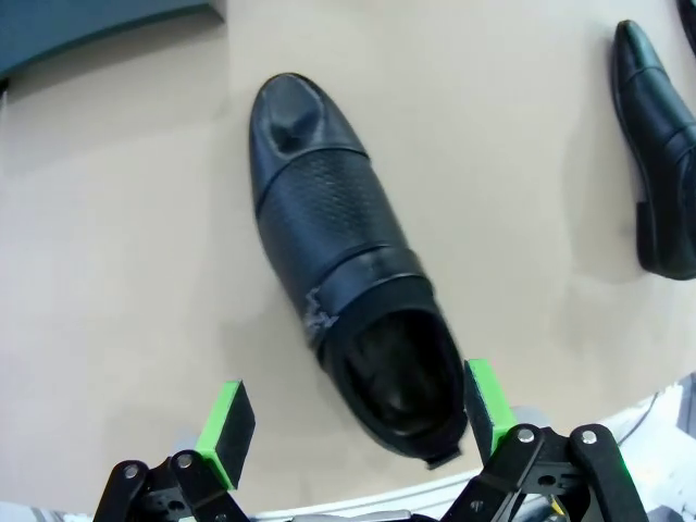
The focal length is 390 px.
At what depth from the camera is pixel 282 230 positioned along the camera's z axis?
24.3cm

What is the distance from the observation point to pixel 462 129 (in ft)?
0.979

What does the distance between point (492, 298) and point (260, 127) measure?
0.737ft

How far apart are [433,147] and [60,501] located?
0.497 metres

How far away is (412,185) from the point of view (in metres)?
0.297

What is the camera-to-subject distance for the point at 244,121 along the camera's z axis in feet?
0.904

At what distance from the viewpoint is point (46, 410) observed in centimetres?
26.9

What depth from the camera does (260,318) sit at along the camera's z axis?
29.0cm

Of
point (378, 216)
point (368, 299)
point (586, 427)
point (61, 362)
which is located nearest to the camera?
point (586, 427)

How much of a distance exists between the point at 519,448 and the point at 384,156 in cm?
24.2

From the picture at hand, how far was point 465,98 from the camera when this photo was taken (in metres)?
0.296

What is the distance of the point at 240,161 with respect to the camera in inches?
10.95

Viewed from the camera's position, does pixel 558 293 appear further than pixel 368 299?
Yes

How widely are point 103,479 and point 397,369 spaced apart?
0.972ft

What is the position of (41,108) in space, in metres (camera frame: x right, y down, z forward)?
(-0.266, -0.139, 0.247)

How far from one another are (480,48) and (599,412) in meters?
0.385

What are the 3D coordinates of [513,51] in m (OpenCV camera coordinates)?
(0.149, -0.196, 0.298)

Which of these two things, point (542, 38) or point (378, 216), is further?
point (542, 38)

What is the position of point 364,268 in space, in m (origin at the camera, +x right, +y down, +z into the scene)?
(0.009, 0.000, 0.215)

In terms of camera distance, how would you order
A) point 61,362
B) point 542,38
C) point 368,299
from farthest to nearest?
1. point 542,38
2. point 61,362
3. point 368,299

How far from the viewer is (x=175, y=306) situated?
0.921ft

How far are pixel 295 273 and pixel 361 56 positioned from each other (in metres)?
0.182
